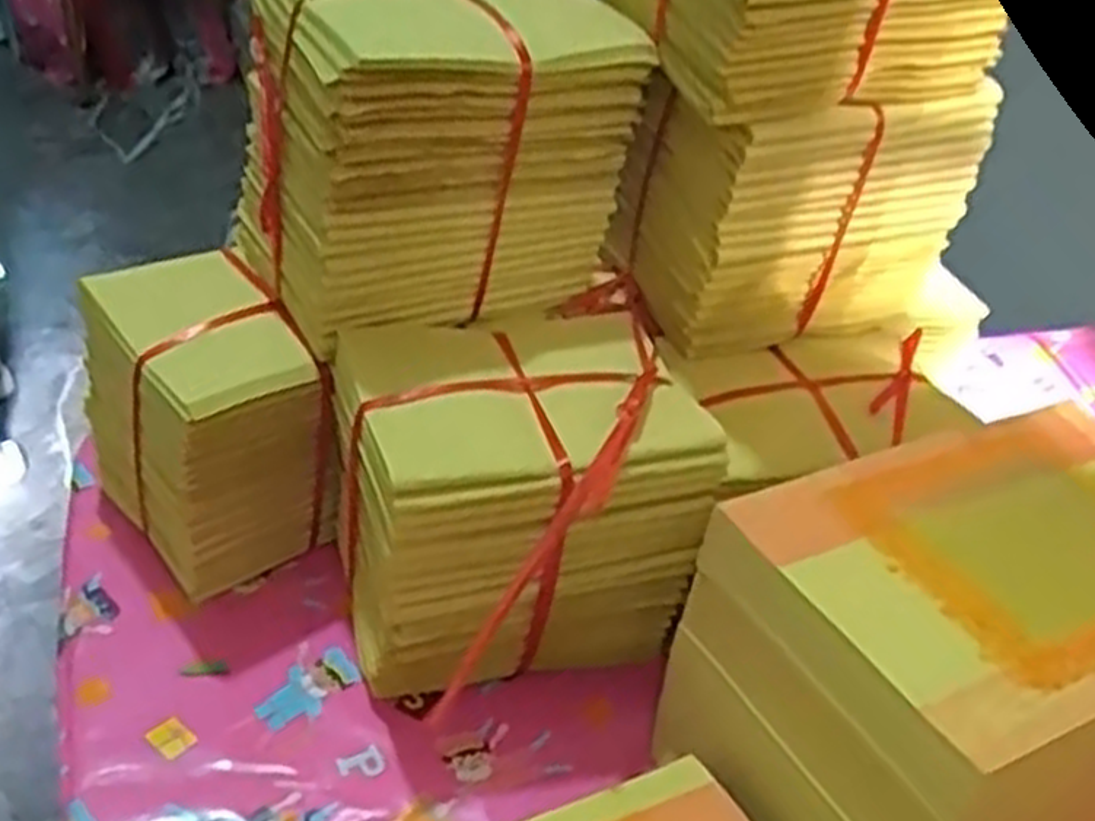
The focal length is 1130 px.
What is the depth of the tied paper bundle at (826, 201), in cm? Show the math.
Edges: (612, 215), (963, 215)
Actual size ≈ 19.1 cm
Size in pixels = 963 − 612 = 351 px
Distance = focal length × actual size ÷ size in pixels = 1130 × 19.1 ÷ 351 = 61.5 cm
